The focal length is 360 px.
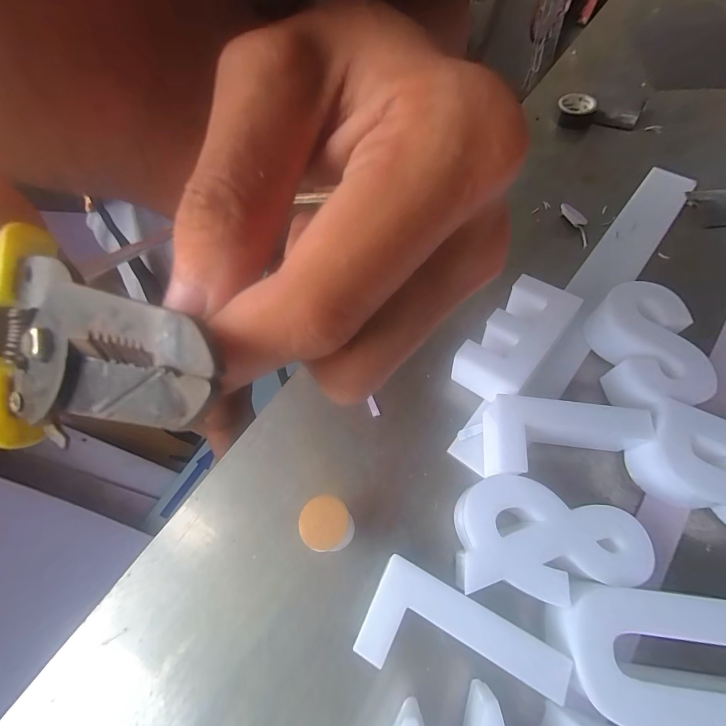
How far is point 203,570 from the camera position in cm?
26.9

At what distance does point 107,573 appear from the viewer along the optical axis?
0.98 m

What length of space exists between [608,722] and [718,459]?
17.6 cm

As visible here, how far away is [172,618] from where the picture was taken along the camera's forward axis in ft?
0.84

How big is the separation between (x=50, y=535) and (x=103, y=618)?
953 mm

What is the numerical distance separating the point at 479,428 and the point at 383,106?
27.3 cm

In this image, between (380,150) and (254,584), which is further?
(254,584)

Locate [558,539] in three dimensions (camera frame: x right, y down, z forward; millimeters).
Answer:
(124, 112, 227)

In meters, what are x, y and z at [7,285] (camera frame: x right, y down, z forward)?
(-0.091, -0.020, 0.091)

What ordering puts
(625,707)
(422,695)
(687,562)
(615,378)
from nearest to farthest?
(625,707) → (422,695) → (687,562) → (615,378)

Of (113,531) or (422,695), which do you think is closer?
(422,695)

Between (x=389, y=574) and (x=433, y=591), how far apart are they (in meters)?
0.03

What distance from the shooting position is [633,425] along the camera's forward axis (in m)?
0.27

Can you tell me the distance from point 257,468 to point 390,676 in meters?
0.17

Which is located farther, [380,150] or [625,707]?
[625,707]

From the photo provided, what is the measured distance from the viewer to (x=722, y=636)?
19.8cm

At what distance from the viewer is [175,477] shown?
0.97 m

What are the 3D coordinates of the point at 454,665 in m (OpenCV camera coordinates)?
(0.059, 0.195, 0.230)

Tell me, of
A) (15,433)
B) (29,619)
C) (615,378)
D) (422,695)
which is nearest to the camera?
(15,433)

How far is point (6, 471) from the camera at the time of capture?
726 mm

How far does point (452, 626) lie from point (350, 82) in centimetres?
25.8

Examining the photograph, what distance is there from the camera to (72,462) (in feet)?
2.75

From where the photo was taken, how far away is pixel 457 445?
0.30 m
